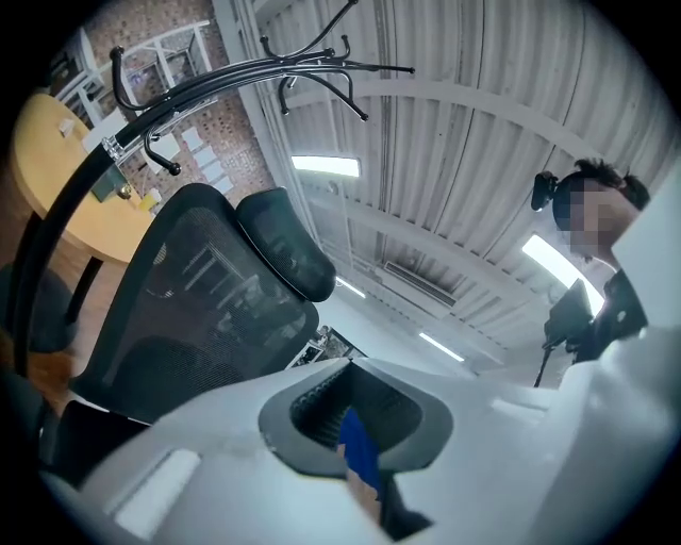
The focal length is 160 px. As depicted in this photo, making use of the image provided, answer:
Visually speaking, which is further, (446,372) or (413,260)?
(446,372)

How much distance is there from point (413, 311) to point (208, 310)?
142.02 inches

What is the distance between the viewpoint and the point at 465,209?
1.404 meters

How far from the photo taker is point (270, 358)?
368 millimetres

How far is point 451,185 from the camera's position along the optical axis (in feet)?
4.385

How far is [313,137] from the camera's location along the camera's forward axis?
69.50 inches

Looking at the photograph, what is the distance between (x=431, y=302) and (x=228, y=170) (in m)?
3.659

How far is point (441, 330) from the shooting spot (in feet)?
9.926

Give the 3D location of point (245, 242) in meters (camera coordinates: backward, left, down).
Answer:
(-0.296, 0.202, -0.068)

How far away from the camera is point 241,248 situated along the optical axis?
0.957 feet

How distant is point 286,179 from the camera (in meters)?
2.415

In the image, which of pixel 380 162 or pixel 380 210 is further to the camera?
pixel 380 210

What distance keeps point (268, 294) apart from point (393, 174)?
6.456 feet

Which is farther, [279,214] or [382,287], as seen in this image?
[382,287]

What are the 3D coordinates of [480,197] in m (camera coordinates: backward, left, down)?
(-1.207, -1.336, -0.763)

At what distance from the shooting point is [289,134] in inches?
75.30

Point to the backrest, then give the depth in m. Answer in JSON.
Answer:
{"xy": [202, 310], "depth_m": 0.238}

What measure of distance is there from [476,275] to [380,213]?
5.013ft
